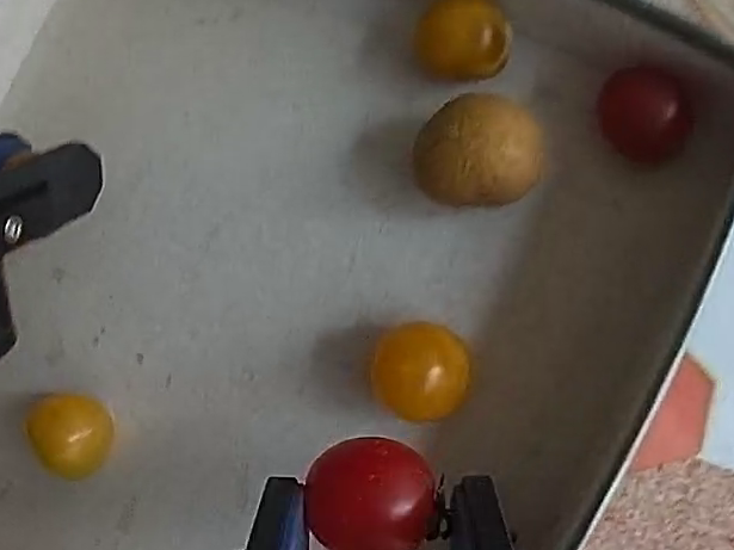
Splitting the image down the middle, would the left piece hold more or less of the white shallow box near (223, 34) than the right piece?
more
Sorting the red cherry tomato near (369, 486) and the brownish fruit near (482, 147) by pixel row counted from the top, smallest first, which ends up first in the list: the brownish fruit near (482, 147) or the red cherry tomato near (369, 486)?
the brownish fruit
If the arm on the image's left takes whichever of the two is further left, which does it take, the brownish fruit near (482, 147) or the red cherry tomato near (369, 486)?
the red cherry tomato
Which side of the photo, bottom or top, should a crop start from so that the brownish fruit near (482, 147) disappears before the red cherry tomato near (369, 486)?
top
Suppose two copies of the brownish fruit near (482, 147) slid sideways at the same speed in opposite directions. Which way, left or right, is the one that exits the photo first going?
right
